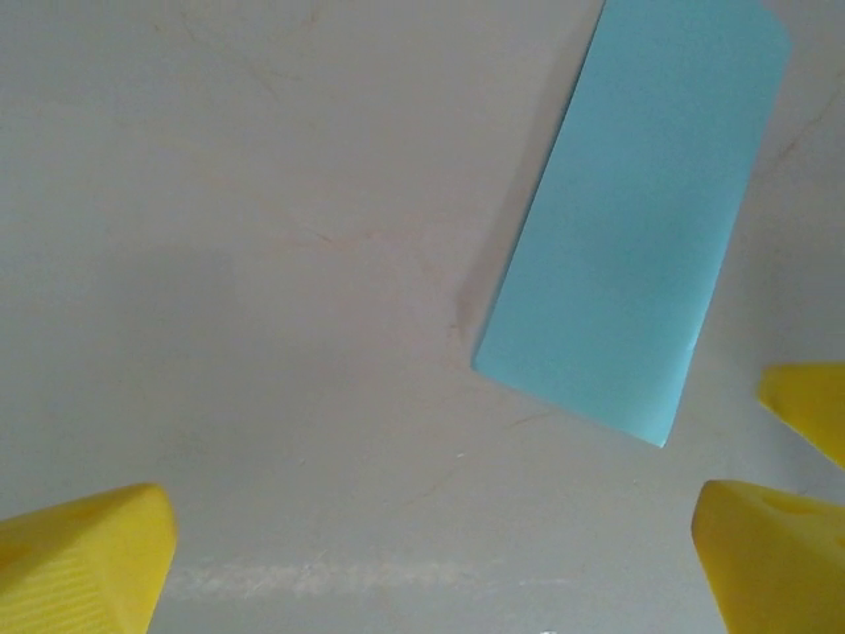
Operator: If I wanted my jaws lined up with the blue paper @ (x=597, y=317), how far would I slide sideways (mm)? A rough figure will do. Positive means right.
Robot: 66
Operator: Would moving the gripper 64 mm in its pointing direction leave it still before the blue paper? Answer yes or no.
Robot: yes
